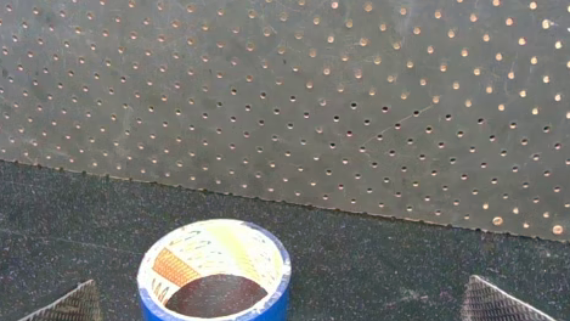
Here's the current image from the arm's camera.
Input: In this picture, how far from the camera is the spot at (351, 75)? A rough figure will do.
Output: 31 cm from the camera.
Input: In this picture, how far from the camera is the spot at (365, 172)? A rough figure will do.
Output: 35 cm from the camera.
Input: In this picture, how far from the camera is the spot at (325, 260)? A rough figure will do.
Output: 32 cm from the camera.
